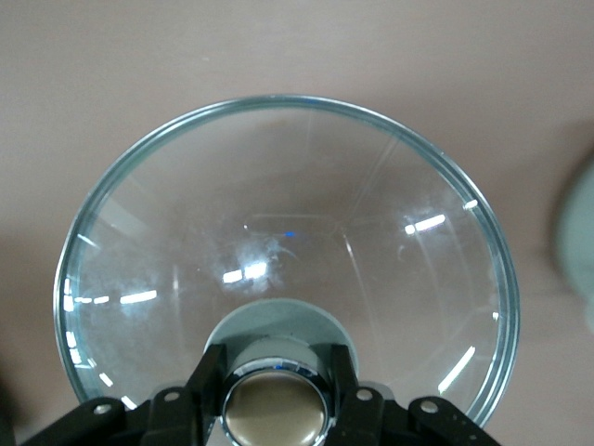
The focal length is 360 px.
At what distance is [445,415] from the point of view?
0.102m

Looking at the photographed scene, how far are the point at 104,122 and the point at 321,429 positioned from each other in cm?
37.3

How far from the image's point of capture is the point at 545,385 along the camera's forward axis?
1.674ft

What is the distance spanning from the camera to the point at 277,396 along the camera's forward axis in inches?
5.11

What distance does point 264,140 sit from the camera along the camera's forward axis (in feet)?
0.701

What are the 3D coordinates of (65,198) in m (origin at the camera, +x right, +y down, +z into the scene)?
(-0.268, -0.033, 0.407)

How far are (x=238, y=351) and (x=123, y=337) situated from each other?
107 mm

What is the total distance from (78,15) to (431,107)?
13.94 inches

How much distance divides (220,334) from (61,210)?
363mm

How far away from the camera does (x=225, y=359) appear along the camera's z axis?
15.4 centimetres

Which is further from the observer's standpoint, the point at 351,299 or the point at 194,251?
the point at 351,299

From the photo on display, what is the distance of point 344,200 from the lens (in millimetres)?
301

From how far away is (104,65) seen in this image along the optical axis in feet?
1.161

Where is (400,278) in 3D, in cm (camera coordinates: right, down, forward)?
(8.7, 4.4, 31.2)

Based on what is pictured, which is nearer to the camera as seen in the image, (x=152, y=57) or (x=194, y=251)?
(x=194, y=251)

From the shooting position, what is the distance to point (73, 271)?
203 millimetres

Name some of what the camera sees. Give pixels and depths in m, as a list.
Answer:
- lid [278, 232]: 0.282 m

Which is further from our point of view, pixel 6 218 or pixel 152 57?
pixel 6 218
